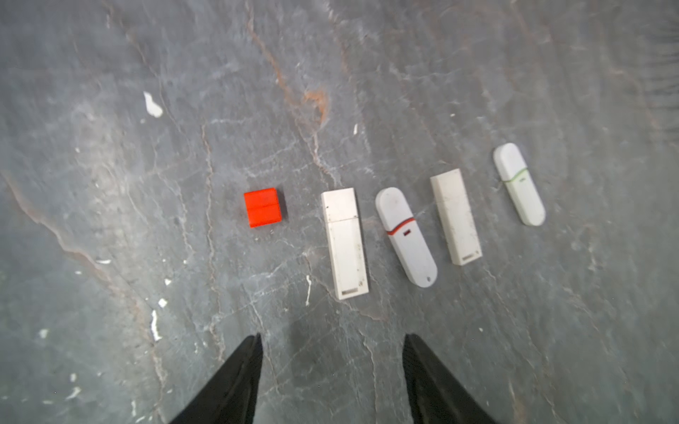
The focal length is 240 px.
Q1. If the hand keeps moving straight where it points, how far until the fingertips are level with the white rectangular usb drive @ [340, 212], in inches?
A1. The white rectangular usb drive @ [340, 212]: 2.1in.

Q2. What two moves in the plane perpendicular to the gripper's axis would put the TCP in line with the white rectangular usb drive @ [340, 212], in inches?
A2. It's 0.1in right and 1.1in up.

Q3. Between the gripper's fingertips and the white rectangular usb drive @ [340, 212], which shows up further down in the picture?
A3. In the picture, the gripper's fingertips appear further down.

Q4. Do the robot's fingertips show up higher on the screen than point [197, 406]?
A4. Yes.

